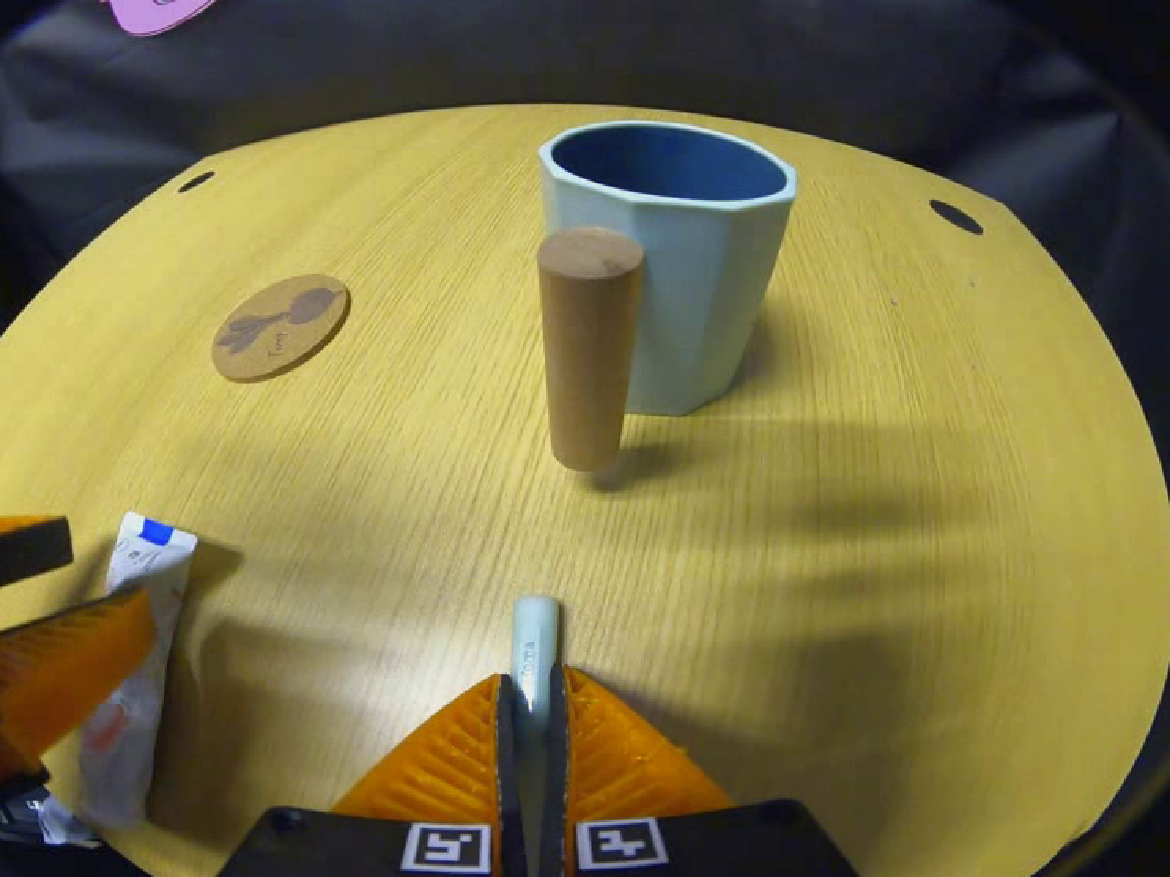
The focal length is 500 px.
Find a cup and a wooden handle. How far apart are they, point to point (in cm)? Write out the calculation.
Cup: at (671, 183), depth ≈ 15.8 cm
Wooden handle: at (594, 262), depth ≈ 9.6 cm
Gap in the image plane ≈ 8.8 cm
Depth gap = 15.8 - 9.6 = 6.2 cm
Distance = √(gap in the image plane² + depth gap²) = √(8.8² + 6.2²) = 10.8 cm
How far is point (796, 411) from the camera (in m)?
0.18
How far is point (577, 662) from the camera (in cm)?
15.0
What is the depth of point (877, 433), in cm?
17.6
